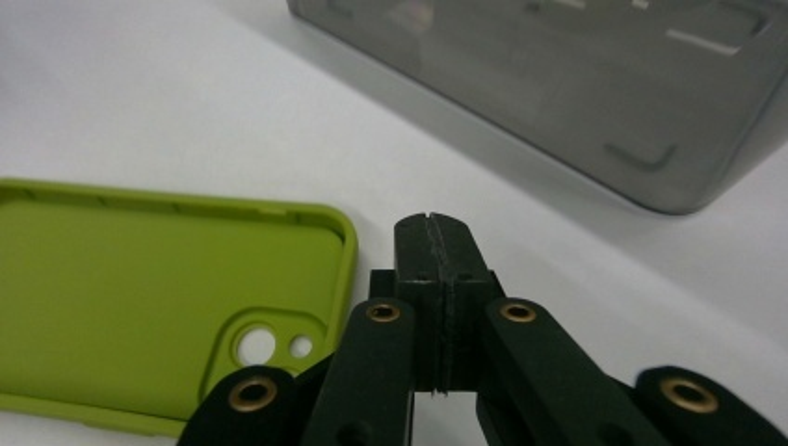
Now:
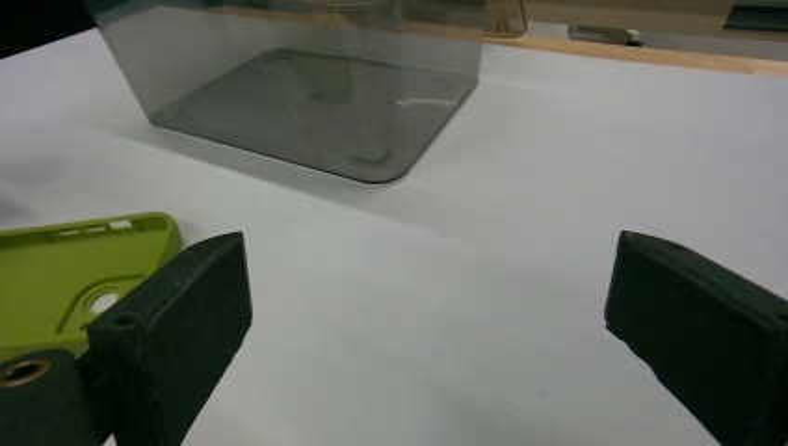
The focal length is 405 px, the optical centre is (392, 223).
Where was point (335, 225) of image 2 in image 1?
[596, 283]
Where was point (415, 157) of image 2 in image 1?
[725, 172]
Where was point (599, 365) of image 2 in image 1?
out of view
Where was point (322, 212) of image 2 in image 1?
[571, 250]
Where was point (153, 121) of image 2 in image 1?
[294, 9]
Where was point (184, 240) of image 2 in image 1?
[365, 257]
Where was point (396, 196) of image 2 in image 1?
[693, 244]
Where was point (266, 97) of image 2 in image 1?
[525, 35]
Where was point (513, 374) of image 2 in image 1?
out of view
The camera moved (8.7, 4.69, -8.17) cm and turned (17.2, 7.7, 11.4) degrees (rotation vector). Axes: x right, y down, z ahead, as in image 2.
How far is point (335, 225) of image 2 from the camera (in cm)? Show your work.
Match in image 1: (596, 283)
Lens distortion: small
With the camera's turn undone = (596, 283) rotated by (-17.2, -7.7, -11.4) degrees = (564, 370)
Parallax in x = 564 - 335 = 229 px
Pixels from centre = 564 - 392 = 172 px
Depth = (focal length · move right - pixels from centre · move ahead) / parallax = (405 · 8.7 - 172 · (-8.17)) / 229 = (3523.5 - (-1405.24)) / 229 = 4928.74 / 229 = 21.5 cm
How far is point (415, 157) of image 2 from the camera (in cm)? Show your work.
Match in image 1: (725, 172)
Lens distortion: small
With the camera's turn undone = (725, 172) rotated by (-17.2, -7.7, -11.4) degrees = (636, 239)
Parallax in x = 636 - 415 = 221 px
Pixels from centre = 636 - 392 = 244 px
Depth = (focal length · move right - pixels from centre · move ahead) / parallax = (405 · 8.7 - 244 · (-8.17)) / 221 = (3523.5 - (-1993.48)) / 221 = 5516.98 / 221 = 25.0 cm
